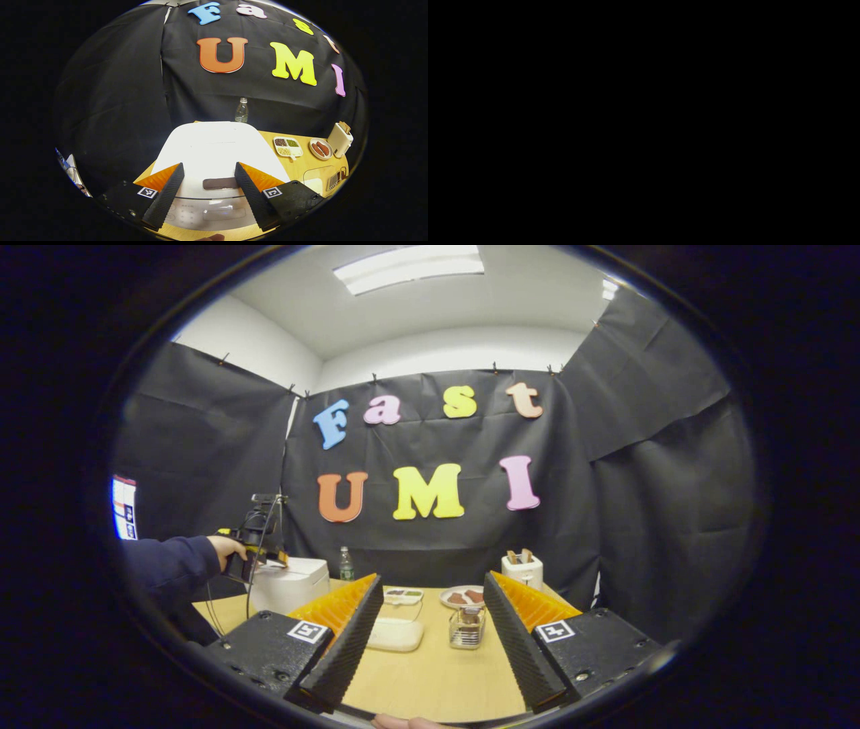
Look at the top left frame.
[request] What distance separates pixel (165, 159) from the camera? Give it in centimeters.
[reply] 18.0cm.
[request] How far does the camera sit from pixel (293, 89)? Give it in centimeters.
[reply] 47.7cm.
[request] How far does the camera sit from pixel (163, 178)? Give it in centimeters.
[reply] 9.9cm.
[request] What's farther from the viewpoint: pixel (161, 163) or the dark bar-shaped button seen at (221, 183)?
[reply] Pixel (161, 163).
